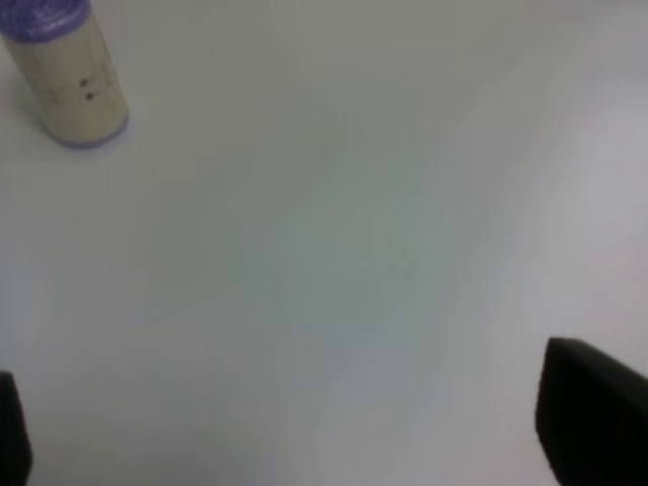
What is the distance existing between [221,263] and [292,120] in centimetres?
16.6

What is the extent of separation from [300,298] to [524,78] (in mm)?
328

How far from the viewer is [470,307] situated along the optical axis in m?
0.452

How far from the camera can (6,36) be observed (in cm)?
43.9

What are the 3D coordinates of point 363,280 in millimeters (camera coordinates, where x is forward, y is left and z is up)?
(464, -25, -18)

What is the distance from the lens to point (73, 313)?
0.443 meters

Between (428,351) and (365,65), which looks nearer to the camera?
(428,351)

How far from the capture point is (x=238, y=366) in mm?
421

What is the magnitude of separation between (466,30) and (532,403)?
1.338 ft

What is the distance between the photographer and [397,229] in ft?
1.618

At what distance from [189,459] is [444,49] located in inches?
18.16

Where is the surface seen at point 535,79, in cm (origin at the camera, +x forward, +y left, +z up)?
(60.4, -19.7, 17.1)

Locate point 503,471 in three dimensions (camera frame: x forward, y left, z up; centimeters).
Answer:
(38.4, -10.6, -13.1)

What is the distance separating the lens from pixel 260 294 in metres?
0.455

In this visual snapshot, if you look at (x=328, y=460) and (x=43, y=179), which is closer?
(x=328, y=460)

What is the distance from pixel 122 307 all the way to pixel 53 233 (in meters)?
0.093

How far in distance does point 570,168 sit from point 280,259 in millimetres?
263

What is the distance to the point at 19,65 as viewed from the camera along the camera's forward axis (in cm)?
46.5

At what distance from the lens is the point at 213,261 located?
0.471 metres

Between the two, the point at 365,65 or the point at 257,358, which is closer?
the point at 257,358

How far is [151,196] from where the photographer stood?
1.667ft
